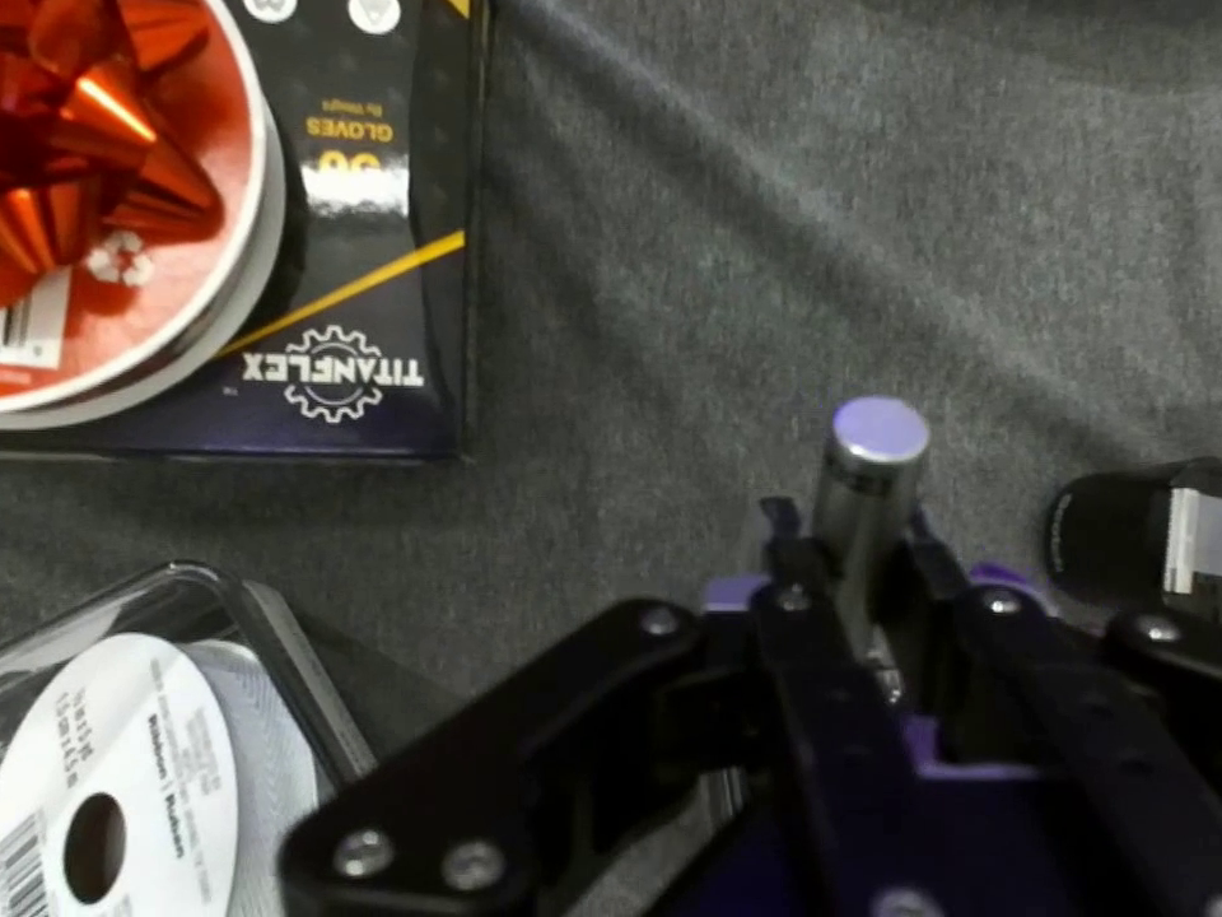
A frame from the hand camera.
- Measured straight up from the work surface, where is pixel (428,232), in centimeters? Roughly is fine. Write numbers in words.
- six centimetres
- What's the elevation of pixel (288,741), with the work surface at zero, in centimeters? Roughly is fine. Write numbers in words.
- seven centimetres
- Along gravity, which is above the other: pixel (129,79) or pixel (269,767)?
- pixel (129,79)
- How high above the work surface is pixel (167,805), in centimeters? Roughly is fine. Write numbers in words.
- eight centimetres
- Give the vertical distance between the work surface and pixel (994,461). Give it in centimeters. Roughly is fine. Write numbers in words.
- zero centimetres
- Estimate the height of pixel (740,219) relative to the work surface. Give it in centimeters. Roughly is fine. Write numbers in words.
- zero centimetres
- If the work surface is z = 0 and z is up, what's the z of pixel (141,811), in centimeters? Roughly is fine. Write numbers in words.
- seven centimetres
